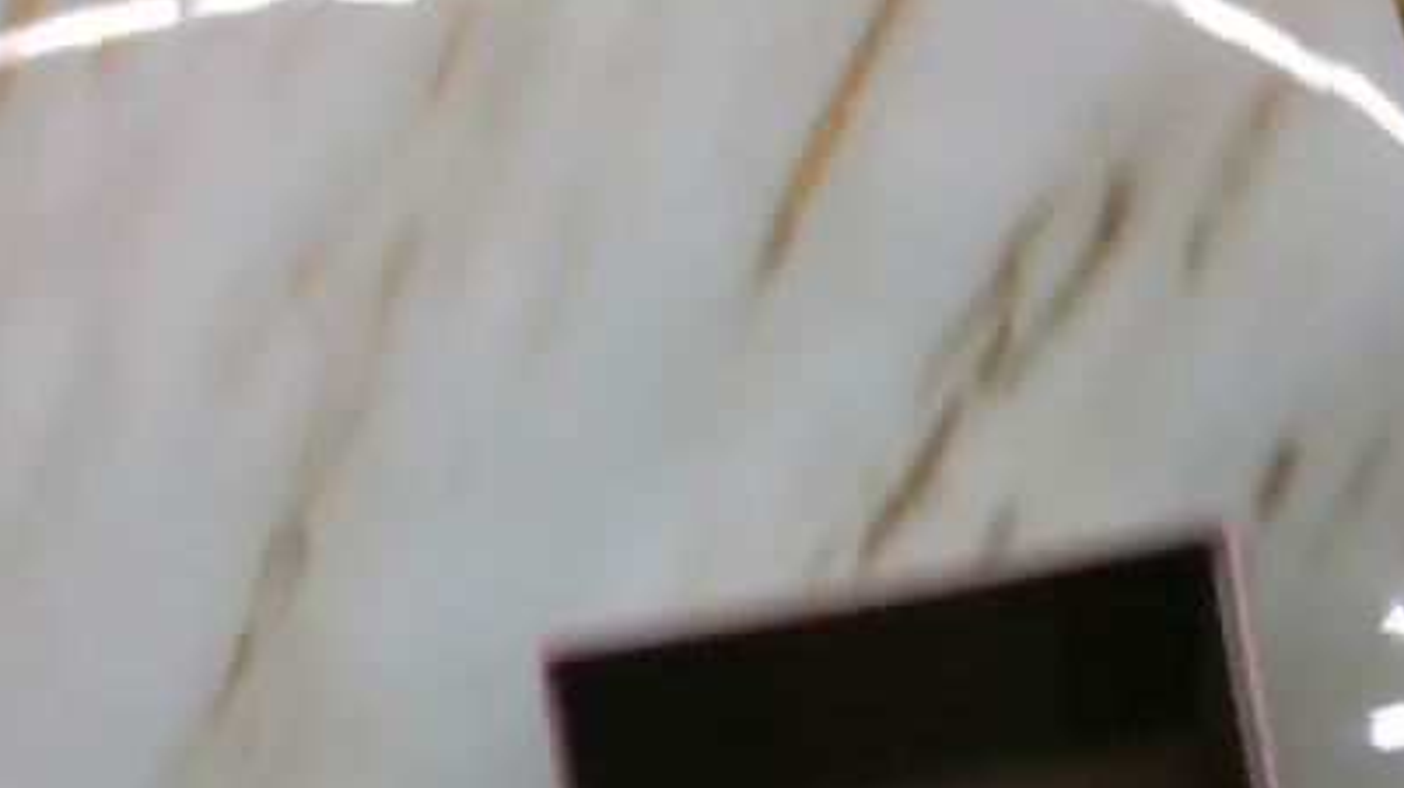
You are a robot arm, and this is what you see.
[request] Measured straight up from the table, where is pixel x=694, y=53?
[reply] 0.0 cm
